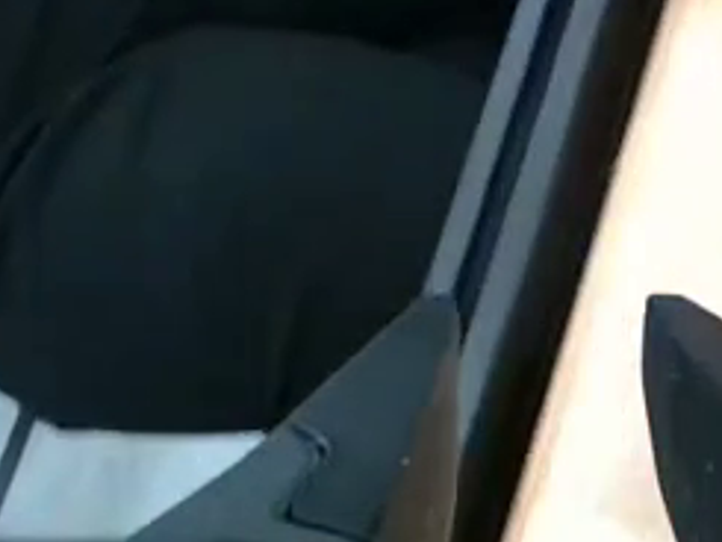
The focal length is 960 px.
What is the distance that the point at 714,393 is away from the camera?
8.3cm

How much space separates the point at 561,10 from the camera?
157 mm

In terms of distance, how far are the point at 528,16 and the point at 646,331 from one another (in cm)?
7.2

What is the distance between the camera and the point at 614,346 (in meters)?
0.133

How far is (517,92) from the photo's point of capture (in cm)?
15.8

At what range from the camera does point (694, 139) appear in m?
0.133

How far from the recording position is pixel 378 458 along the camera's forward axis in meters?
0.068

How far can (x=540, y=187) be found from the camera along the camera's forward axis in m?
0.147

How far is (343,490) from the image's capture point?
6.4cm

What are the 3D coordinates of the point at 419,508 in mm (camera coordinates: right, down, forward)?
(5, 18, 73)

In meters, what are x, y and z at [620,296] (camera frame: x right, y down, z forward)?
(0.038, 0.004, 0.135)

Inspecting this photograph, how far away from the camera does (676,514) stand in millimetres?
97

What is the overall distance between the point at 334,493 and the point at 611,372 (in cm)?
7.8

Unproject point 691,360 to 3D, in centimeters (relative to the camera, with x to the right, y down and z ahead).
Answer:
(3.2, 0.9, 8.9)

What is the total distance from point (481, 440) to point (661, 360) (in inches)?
1.90
